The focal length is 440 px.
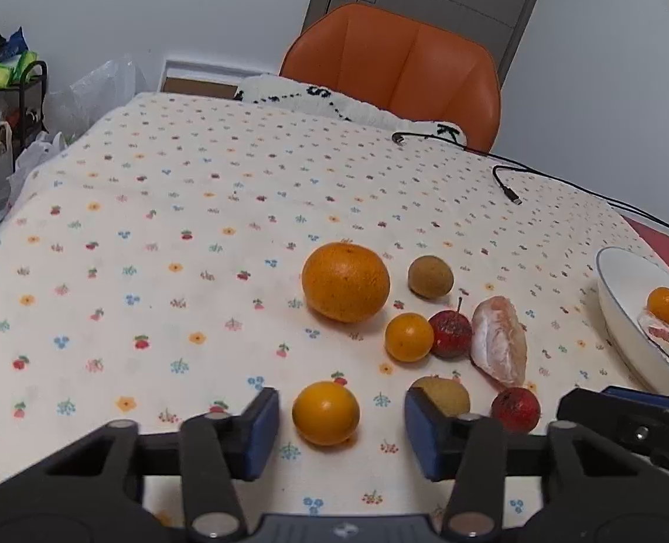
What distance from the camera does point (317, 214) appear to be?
0.308 meters

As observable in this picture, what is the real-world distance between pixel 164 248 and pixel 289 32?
1557mm

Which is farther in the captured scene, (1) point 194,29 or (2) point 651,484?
(1) point 194,29

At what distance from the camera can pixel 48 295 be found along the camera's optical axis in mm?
179

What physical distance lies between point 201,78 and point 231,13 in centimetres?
27.9

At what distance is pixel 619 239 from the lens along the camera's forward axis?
0.508m

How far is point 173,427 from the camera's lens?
0.149 m

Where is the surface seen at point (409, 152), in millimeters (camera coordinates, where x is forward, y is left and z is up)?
(490, -87, 139)

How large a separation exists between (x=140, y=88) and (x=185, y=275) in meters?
1.436

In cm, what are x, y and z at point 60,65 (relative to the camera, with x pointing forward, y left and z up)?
(136.0, 110.6, 84.4)

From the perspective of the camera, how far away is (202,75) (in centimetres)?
148.3

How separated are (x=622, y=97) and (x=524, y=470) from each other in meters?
1.431

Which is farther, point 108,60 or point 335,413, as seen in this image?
point 108,60

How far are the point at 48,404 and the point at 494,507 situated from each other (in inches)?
6.22

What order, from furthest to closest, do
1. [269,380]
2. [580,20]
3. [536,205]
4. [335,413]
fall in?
1. [580,20]
2. [536,205]
3. [269,380]
4. [335,413]

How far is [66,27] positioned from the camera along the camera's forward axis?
4.167 feet

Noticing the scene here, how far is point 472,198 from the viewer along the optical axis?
1.410 ft

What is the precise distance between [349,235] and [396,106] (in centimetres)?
73.4

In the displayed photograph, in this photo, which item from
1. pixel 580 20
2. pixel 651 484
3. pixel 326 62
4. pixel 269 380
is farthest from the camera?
pixel 580 20

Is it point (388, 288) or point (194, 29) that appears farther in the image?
point (194, 29)

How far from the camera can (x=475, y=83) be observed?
842 millimetres

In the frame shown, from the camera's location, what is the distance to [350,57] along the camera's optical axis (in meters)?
0.882

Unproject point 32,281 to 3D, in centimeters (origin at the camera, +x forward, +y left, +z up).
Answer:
(18.2, 15.3, -0.3)
